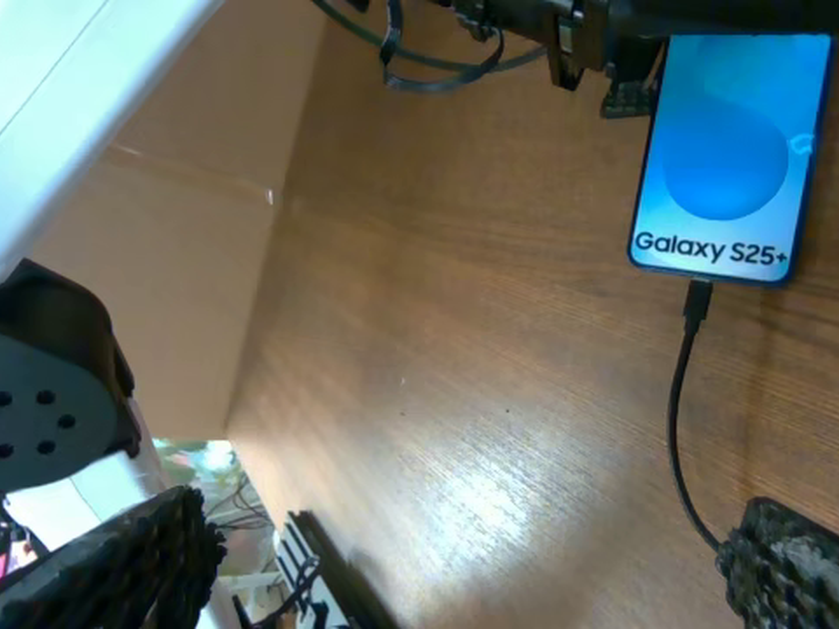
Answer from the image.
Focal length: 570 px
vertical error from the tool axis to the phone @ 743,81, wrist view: 6.0 cm up
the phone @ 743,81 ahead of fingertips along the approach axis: 23.3 cm
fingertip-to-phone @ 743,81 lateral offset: 13.2 cm right
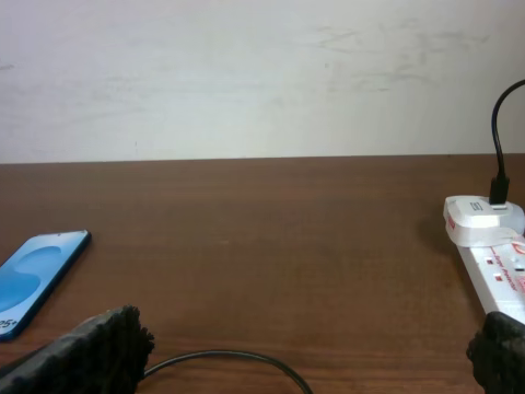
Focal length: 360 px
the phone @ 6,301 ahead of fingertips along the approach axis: 19.4 cm
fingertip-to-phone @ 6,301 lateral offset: 29.9 cm left
